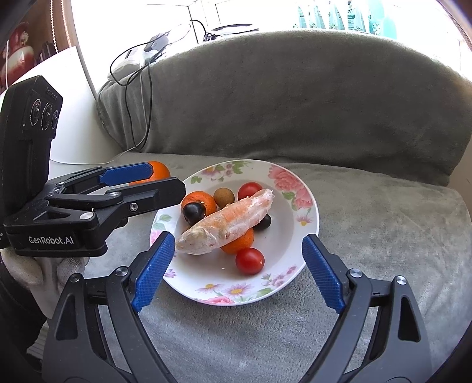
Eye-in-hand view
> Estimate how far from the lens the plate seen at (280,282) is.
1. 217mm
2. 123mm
2. 123mm
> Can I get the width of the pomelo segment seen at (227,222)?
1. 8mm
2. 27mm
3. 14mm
2. 27mm
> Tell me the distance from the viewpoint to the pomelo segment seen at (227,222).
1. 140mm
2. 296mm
1. 140mm
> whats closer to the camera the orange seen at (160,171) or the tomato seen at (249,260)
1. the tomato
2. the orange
1. the tomato
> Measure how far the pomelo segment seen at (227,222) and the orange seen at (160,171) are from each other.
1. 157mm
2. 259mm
1. 157mm
